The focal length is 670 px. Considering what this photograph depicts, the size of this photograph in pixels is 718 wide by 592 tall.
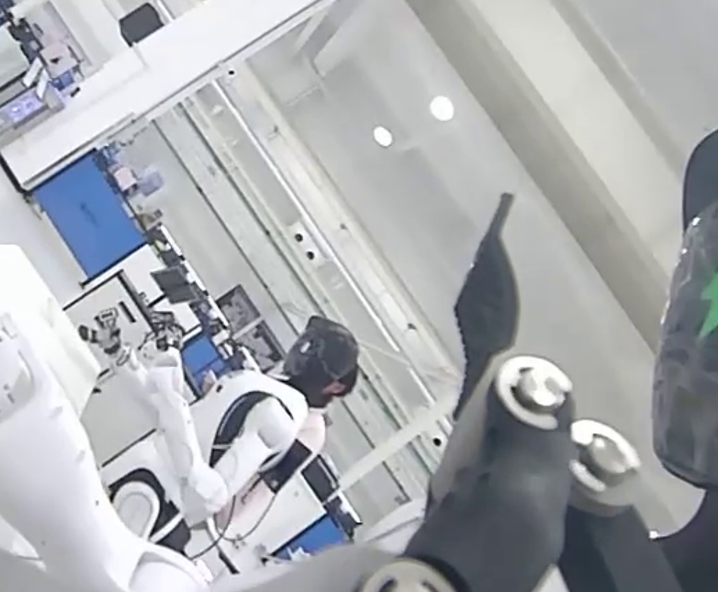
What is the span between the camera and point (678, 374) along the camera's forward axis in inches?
17.02

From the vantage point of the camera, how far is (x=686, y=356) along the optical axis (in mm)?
429

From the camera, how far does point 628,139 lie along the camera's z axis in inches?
210.17

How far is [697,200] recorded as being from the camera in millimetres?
475

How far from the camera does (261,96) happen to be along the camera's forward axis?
724.2 cm

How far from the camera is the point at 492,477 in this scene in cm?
8.5

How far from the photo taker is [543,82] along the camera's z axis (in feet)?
16.746
